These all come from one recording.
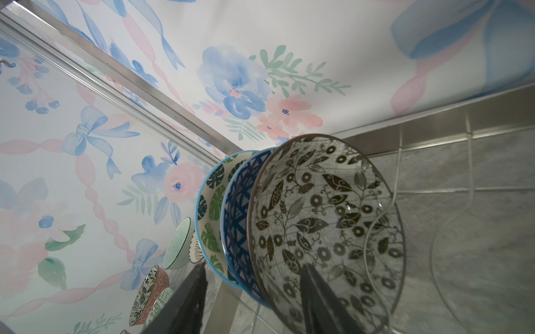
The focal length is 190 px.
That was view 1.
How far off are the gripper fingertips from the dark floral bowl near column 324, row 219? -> roughly 3.8 inches
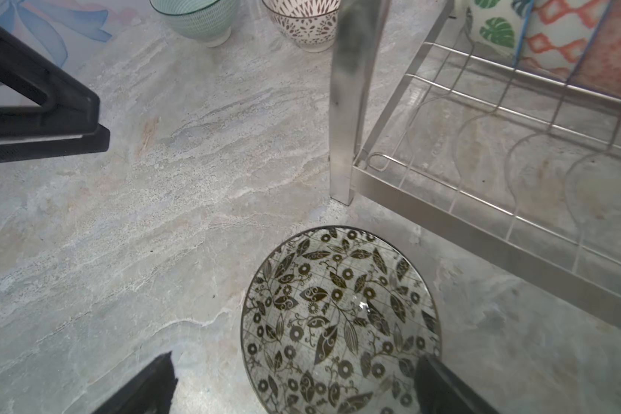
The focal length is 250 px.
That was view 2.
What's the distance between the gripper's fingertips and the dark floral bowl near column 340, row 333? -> roughly 4.6 inches
